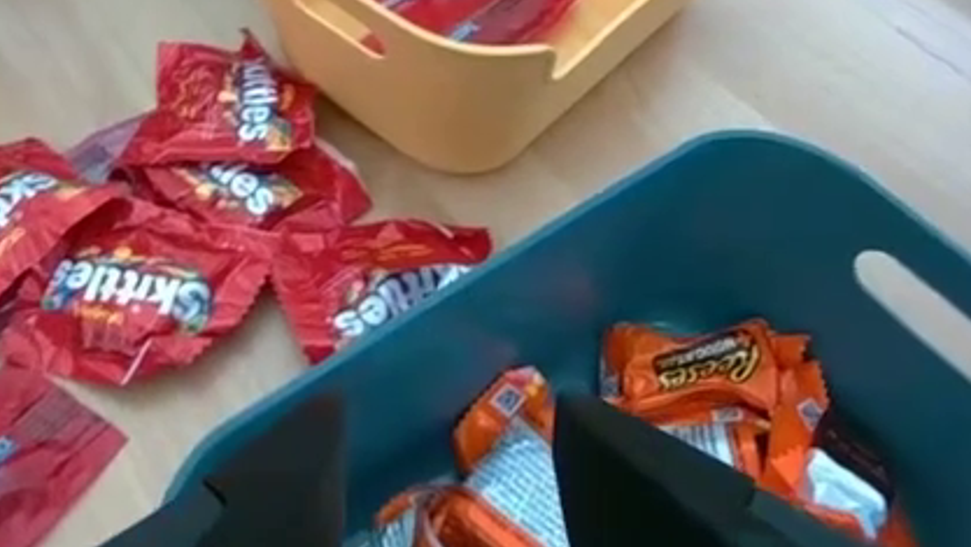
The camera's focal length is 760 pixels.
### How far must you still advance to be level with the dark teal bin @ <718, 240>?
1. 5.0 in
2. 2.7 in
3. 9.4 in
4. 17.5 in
1. 5.0 in

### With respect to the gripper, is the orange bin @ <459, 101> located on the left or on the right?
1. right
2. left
1. right

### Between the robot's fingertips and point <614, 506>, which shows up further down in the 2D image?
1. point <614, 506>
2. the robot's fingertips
1. point <614, 506>

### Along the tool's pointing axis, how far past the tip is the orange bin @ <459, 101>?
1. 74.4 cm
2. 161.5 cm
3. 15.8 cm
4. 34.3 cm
3. 15.8 cm

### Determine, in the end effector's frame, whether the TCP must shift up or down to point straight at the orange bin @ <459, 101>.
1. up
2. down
1. up

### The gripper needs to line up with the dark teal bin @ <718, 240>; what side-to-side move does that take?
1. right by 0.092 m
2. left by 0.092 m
1. right by 0.092 m

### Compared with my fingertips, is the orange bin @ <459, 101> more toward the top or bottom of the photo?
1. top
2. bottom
1. top

